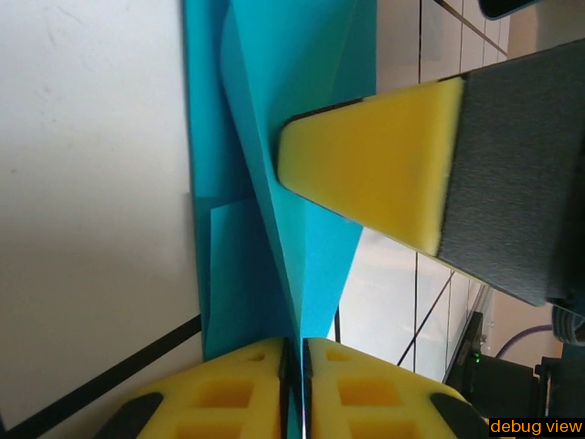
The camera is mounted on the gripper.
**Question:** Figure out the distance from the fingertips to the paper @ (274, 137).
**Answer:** Something like 5.5 cm.

